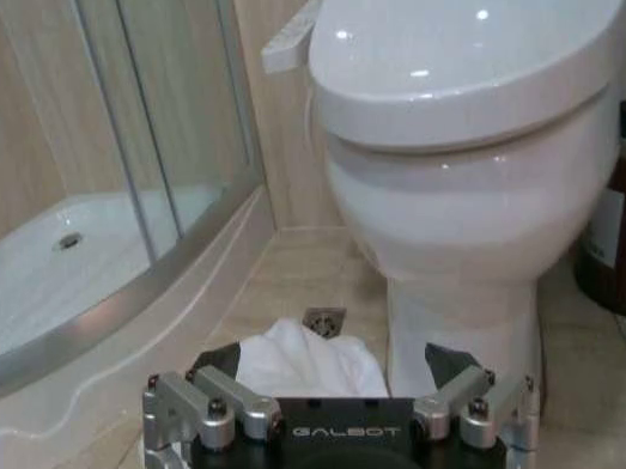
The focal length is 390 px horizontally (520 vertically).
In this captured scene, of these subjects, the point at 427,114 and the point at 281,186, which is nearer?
the point at 427,114

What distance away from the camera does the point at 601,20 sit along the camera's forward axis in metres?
0.34

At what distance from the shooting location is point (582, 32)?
0.33m

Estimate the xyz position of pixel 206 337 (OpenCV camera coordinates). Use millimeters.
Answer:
(-259, 188, 949)

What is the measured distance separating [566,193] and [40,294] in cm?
119.6

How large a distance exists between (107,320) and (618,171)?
98.2 centimetres

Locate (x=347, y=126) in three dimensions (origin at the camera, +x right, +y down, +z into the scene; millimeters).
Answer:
(35, -82, 388)

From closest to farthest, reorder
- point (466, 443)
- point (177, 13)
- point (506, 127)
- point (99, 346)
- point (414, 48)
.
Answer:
point (466, 443) → point (506, 127) → point (414, 48) → point (99, 346) → point (177, 13)

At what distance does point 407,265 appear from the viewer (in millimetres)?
416

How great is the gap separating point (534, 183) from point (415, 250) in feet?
0.38

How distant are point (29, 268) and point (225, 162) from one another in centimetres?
64.2

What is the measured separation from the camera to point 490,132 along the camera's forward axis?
318 millimetres

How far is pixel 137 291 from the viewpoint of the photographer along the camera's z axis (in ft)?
2.67

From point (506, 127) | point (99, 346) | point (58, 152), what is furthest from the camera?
point (58, 152)

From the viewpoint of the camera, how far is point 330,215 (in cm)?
118.5

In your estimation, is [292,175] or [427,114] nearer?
[427,114]

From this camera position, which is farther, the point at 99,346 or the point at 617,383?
the point at 99,346

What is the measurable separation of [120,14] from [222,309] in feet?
1.81

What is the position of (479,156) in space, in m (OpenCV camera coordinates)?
(0.145, -0.052, 0.335)

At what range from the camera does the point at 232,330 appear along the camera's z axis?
95.5 centimetres

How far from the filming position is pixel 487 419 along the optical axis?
0.13m

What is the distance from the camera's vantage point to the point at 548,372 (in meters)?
0.70

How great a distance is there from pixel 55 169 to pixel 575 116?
1.61 metres
